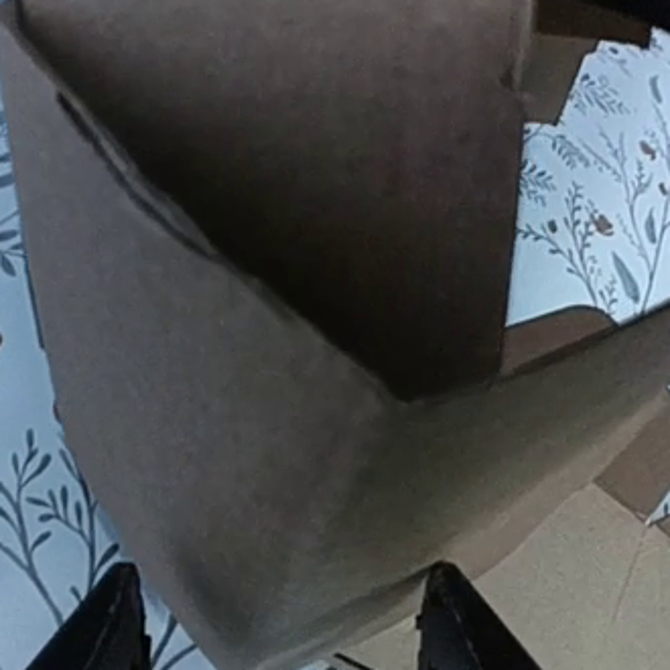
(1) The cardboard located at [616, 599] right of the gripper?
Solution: Yes.
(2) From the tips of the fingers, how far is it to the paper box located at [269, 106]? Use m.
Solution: Distance from the claw tips to the paper box located at [269, 106] is estimated at 0.073 m.
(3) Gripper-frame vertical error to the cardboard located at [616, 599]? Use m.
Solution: The up/down move of the end effector in its own frame that lines it up with the cardboard located at [616, 599] is 0.089 m down.
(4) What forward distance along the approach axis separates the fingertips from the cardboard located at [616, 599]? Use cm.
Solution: The forward distance from the fingertips along the approach axis to the cardboard located at [616, 599] is 5.4 cm.
